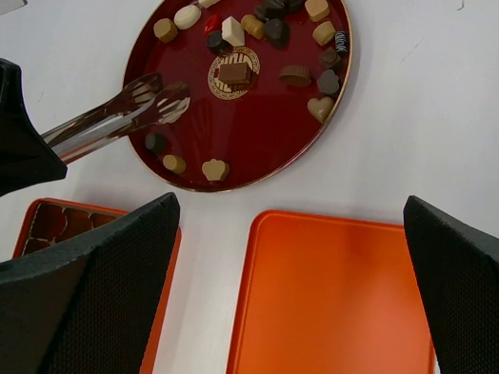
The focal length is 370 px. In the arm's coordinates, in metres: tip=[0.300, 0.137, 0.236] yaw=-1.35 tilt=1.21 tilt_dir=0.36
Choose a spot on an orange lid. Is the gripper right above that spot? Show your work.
Orange lid: at (329, 313)
Where the gripper would land: (377, 245)
Error right in the image ≈ -0.049 m
Error up in the image ≈ -0.061 m
Image right, in the arm's axes = (cos(yaw), sin(yaw)) = (cos(-1.35), sin(-1.35)) = (0.219, -0.976)
Image up, in the arm's axes = (-sin(yaw), cos(yaw)) = (0.976, 0.219)
Move = error right · image right + error up · image up = -0.049 · (0.219, -0.976) + (-0.061) · (0.976, 0.219) = (-0.070, 0.034) m
Target = tip + move = (0.300, 0.137) + (-0.070, 0.034) = (0.230, 0.171) m
Length of the move = √((-0.070)² + 0.034²) = 0.078 m
Lined up (within 0.02 m)? 0.078 ≥ 0.02, so no
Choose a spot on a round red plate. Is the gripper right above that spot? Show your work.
Round red plate: at (258, 130)
Where the gripper would land: (377, 245)
Error right in the image ≈ -0.123 m
Error up in the image ≈ 0.127 m
Image right, in the arm's axes = (cos(yaw), sin(yaw)) = (cos(-1.35), sin(-1.35)) = (0.219, -0.976)
Image up, in the arm's axes = (-sin(yaw), cos(yaw)) = (0.976, 0.219)
Move = error right · image right + error up · image up = -0.123 · (0.219, -0.976) + 0.127 · (0.976, 0.219) = (0.097, 0.148) m
Target = tip + move = (0.300, 0.137) + (0.097, 0.148) = (0.397, 0.285) m
Length of the move = √(0.097² + 0.148²) = 0.177 m
Lined up (within 0.02 m)? 0.177 ≥ 0.02, so no
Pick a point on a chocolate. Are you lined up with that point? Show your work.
Chocolate: at (274, 29)
Where the gripper would land: (377, 245)
Error right in the image ≈ -0.097 m
Error up in the image ≈ 0.240 m
Image right, in the arm's axes = (cos(yaw), sin(yaw)) = (cos(-1.35), sin(-1.35)) = (0.219, -0.976)
Image up, in the arm's axes = (-sin(yaw), cos(yaw)) = (0.976, 0.219)
Move = error right · image right + error up · image up = -0.097 · (0.219, -0.976) + 0.240 · (0.976, 0.219) = (0.213, 0.147) m
Target = tip + move = (0.300, 0.137) + (0.213, 0.147) = (0.513, 0.284) m
Length of the move = √(0.213² + 0.147²) = 0.259 m
Lined up (within 0.02 m)? 0.259 ≥ 0.02, so no
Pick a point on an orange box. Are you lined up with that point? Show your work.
Orange box: at (46, 227)
Where the gripper would land: (377, 245)
Error right in the image ≈ -0.392 m
Error up in the image ≈ 0.026 m
Image right, in the arm's axes = (cos(yaw), sin(yaw)) = (cos(-1.35), sin(-1.35)) = (0.219, -0.976)
Image up, in the arm's axes = (-sin(yaw), cos(yaw)) = (0.976, 0.219)
Move = error right · image right + error up · image up = -0.392 · (0.219, -0.976) + 0.026 · (0.976, 0.219) = (-0.060, 0.388) m
Target = tip + move = (0.300, 0.137) + (-0.060, 0.388) = (0.240, 0.525) m
Length of the move = √((-0.060)² + 0.388²) = 0.393 m
Lined up (within 0.02 m)? 0.393 ≥ 0.02, so no
